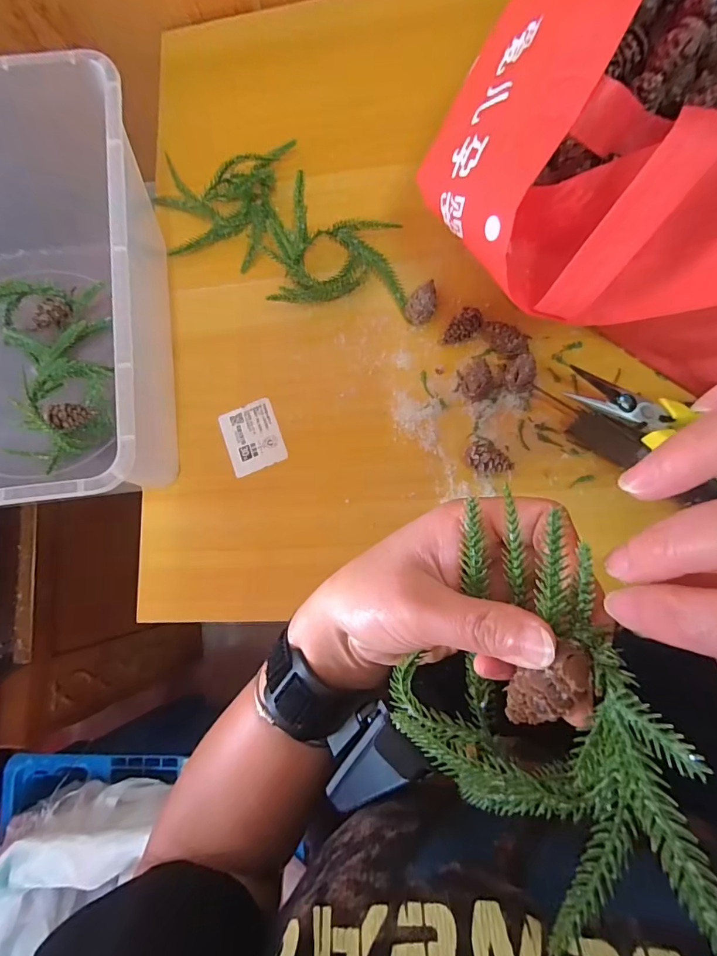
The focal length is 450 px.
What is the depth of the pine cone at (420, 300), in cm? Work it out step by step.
Endpoints: (421, 284), (421, 325)
Physical size ≈ 3.4 cm
Size in pixels = 325 − 284 = 41 px
Depth = focal length × physical size / size in pixels = 450 × 3.4 / 41 = 37.3 cm
